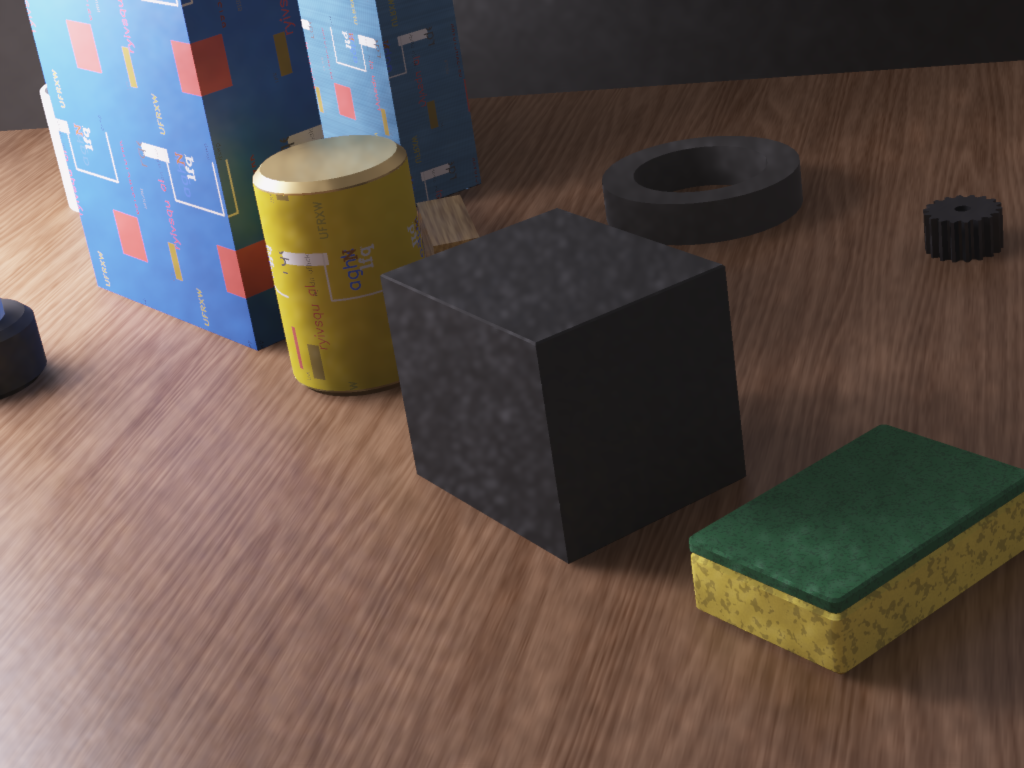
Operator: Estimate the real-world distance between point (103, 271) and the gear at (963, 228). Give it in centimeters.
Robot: ~48.4 cm
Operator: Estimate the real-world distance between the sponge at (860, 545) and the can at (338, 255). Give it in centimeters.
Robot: ~31.6 cm
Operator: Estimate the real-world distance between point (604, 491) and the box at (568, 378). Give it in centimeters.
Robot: ~5.3 cm
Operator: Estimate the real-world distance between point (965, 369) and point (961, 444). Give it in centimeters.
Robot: ~7.1 cm
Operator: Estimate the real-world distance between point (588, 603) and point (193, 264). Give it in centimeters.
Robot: ~37.5 cm
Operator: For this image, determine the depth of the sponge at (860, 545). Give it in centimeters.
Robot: ~64.5 cm
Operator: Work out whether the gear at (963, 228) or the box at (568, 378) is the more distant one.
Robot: the gear
